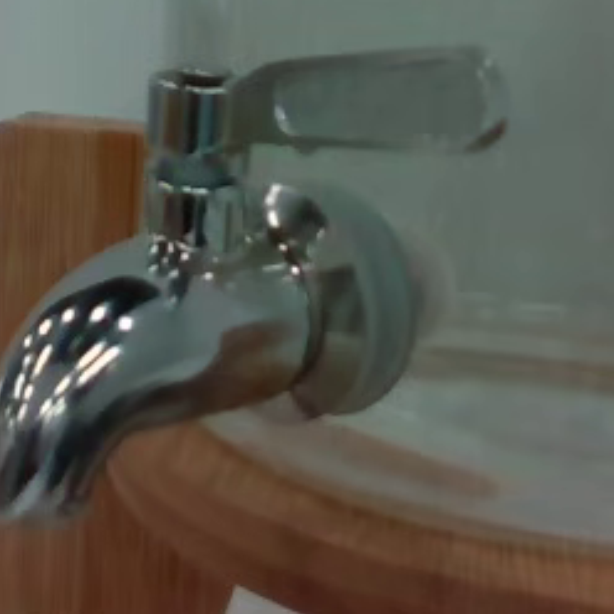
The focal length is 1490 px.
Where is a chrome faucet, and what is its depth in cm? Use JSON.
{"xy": [253, 295], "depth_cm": 19.5}
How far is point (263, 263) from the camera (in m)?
0.20
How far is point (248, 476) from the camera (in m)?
0.22
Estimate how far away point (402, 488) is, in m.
0.22
